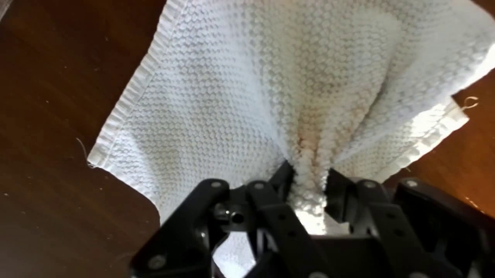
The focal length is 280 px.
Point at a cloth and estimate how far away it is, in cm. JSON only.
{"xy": [313, 83], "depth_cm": 15.4}
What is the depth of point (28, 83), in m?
0.205
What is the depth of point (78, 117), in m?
0.213
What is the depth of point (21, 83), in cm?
20.5
